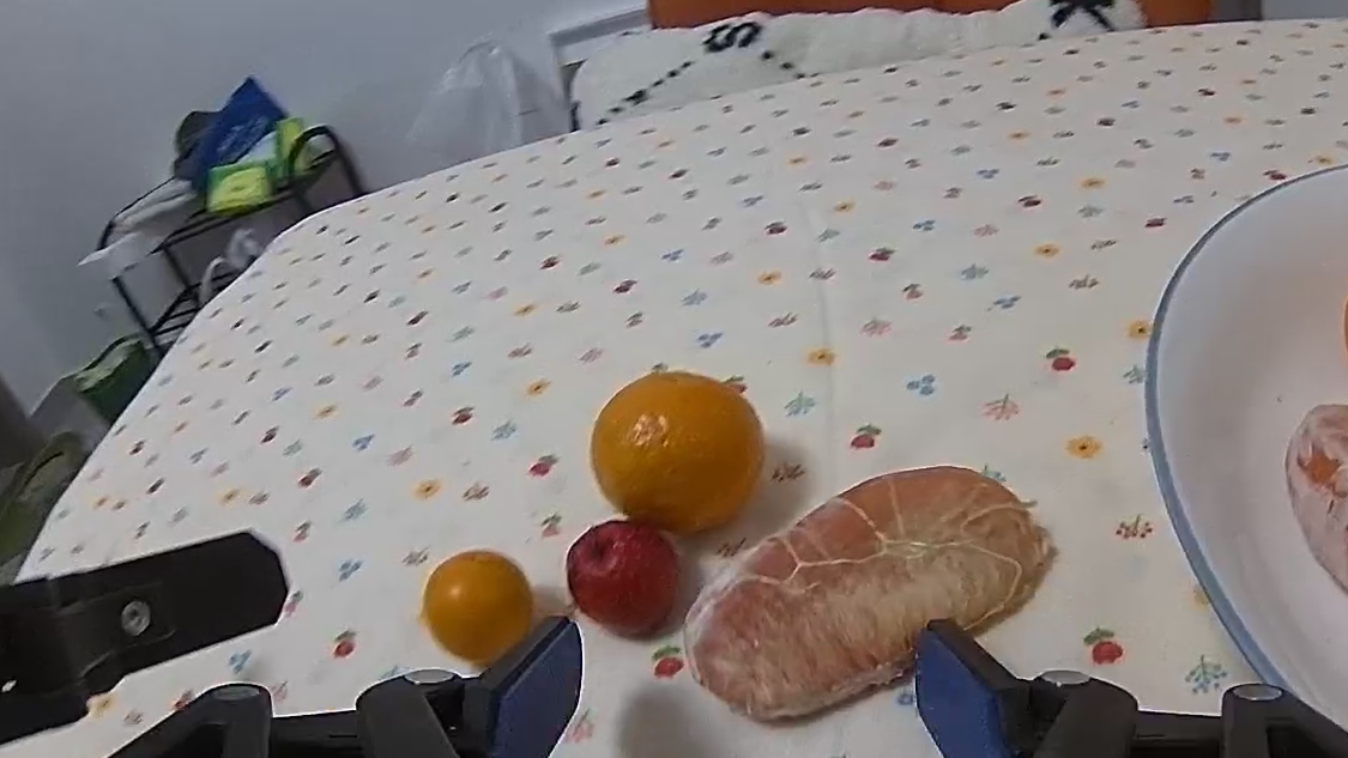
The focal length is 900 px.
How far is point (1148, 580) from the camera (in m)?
0.165
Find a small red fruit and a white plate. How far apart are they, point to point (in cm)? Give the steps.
Small red fruit: pixel (624, 574), depth ≈ 18.0 cm
White plate: pixel (1235, 352), depth ≈ 16.9 cm
Difference across the image ≈ 13.6 cm
Depth difference = 18.0 - 16.9 = 1.1 cm
Total distance = √(difference across the image² + depth difference²) = √(13.6² + 1.1²) = 13.6 cm
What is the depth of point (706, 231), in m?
0.319
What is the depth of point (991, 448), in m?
0.204
